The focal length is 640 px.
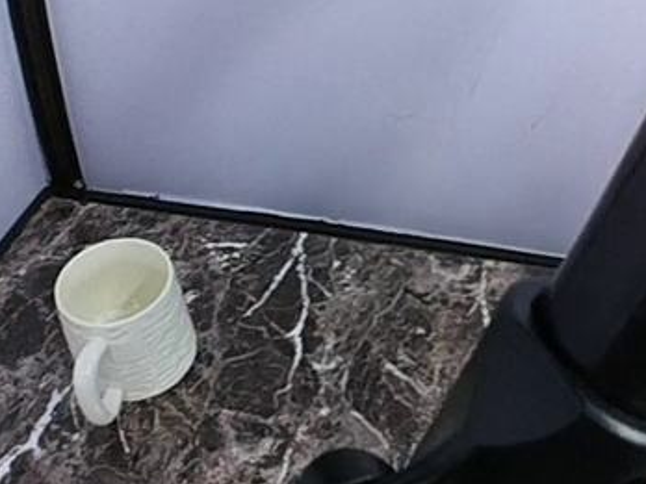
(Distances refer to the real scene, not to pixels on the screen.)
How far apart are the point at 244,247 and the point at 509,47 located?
304 millimetres

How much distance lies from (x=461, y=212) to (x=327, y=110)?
0.571 ft

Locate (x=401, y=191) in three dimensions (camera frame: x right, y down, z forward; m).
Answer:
(0.081, -0.052, 0.653)

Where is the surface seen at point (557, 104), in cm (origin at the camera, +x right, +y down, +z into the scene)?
(21.2, -12.8, 54.6)

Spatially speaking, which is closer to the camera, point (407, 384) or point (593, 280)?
point (593, 280)

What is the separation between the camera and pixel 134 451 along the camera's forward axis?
0.436m

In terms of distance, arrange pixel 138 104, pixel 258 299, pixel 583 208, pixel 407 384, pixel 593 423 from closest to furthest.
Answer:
pixel 593 423 < pixel 407 384 < pixel 258 299 < pixel 583 208 < pixel 138 104

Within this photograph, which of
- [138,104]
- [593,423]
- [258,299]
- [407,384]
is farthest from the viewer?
[138,104]

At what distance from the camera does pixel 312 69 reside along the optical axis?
58.7 centimetres

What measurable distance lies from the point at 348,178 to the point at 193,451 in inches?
13.02

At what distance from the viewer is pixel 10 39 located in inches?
23.46

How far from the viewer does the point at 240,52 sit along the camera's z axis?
0.592m

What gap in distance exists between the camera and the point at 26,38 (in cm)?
60.4

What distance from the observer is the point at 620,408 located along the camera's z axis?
0.290ft

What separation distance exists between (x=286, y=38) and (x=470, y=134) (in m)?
0.196

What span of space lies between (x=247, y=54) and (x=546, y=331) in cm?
54.0

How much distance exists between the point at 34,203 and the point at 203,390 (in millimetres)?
357

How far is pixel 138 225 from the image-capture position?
626 mm

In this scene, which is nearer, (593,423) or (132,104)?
(593,423)

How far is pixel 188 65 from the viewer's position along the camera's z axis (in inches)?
24.18

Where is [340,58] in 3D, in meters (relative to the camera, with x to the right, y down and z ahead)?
(0.014, -0.169, 0.572)

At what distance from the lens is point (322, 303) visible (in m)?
0.545

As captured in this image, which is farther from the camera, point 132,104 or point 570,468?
point 132,104
